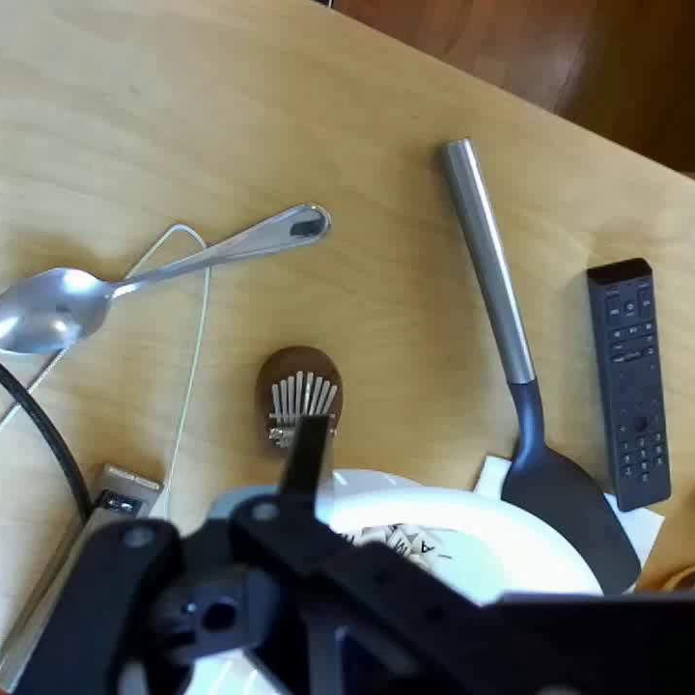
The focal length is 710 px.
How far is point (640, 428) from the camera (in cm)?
50.8
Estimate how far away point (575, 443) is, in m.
0.52
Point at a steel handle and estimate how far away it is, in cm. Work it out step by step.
Position in the image: (471, 201)
Edge pixels: (455, 141), (521, 384)
Span in the image = √((521 - 455)² + (384 - 141)²) = 252 px
Real span ≈ 16.4 cm
Depth = focal length · real span / span in the image = 710 · 16.4 / 252 = 46.2 cm
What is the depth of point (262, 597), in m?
0.11
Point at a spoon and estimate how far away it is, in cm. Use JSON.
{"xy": [51, 310], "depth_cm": 37.4}
